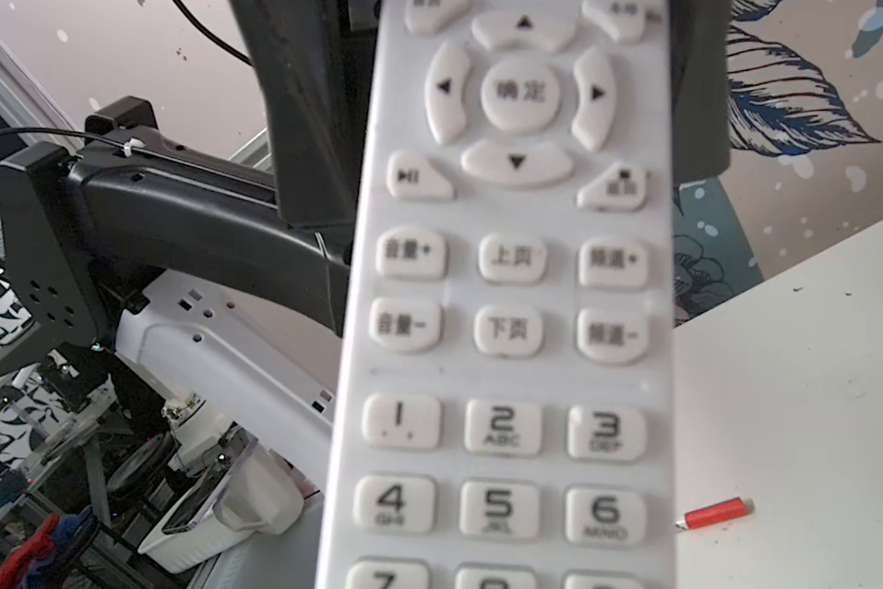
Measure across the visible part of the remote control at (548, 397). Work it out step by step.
Actual size: about 4.7 cm
Edge pixels: (338, 397), (671, 397)
Size in the image = 671 - 338 = 333 px
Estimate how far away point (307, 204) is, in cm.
15.2
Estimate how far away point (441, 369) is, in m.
0.09
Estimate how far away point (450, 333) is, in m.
0.09
